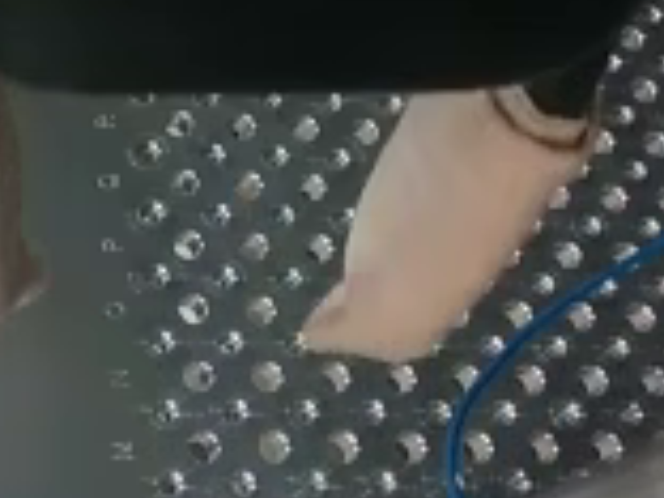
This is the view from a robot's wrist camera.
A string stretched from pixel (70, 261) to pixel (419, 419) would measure 10.9 centimetres.
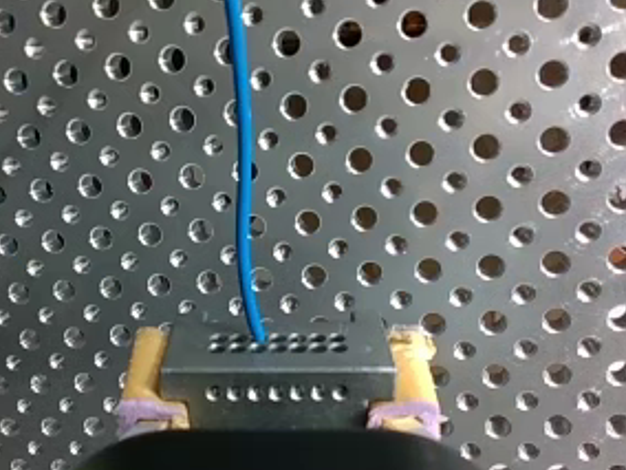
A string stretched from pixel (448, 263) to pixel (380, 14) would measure 8.4 centimetres.
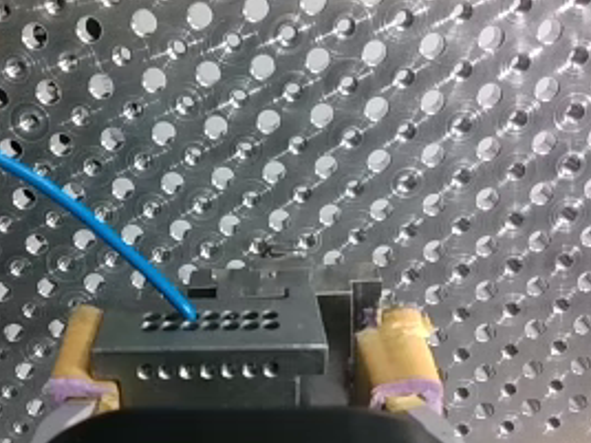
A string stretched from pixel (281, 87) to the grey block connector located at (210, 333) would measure 13.7 centimetres.
